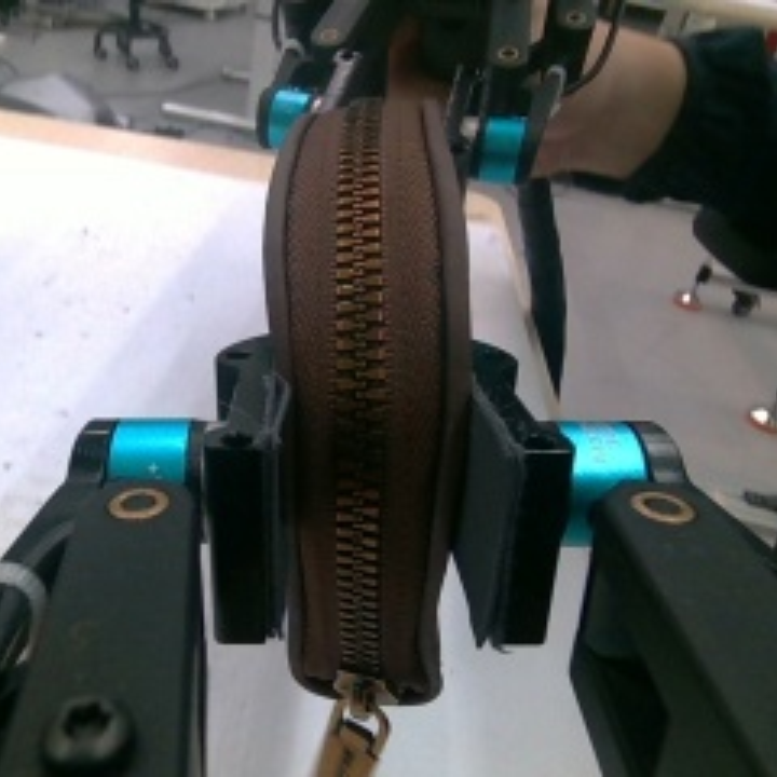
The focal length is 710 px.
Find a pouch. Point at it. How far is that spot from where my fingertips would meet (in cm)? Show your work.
Where the fingertips would meet: pixel (358, 435), depth ~ 11.4 cm
Pouch: pixel (364, 325), depth ~ 8.8 cm
Ahead = object depth - fingertip depth = 8.8 - 11.4 = -2.6 cm
Right of the fingertips ~ -0.1 cm
Down from the fingertips ~ -1.5 cm
Total distance = sqrt(ahead**2 + right**2 + down**2) = sqrt((-2.6)**2 + (-0.1)**2 + (-1.5)**2) = 3.0 cm
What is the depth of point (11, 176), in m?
0.435
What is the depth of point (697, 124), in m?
0.290
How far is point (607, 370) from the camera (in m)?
1.766
